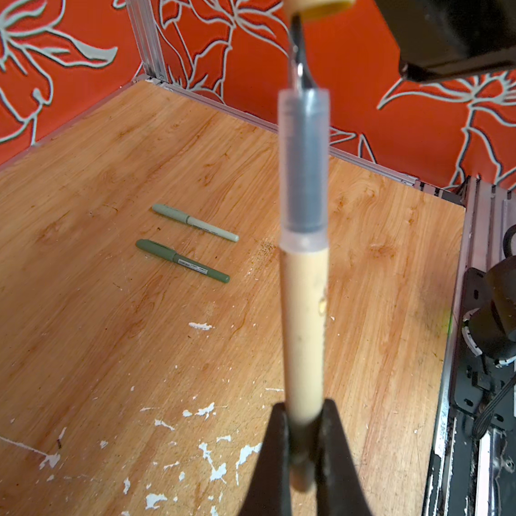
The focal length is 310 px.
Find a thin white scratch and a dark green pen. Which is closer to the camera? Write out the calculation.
Thin white scratch: at (50, 459), depth ≈ 29.4 cm
Dark green pen: at (150, 246), depth ≈ 43.1 cm
Depths: 29.4 < 43.1
Answer: thin white scratch
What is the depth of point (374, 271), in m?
0.45
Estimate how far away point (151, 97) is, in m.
0.64
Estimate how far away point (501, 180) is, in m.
0.58
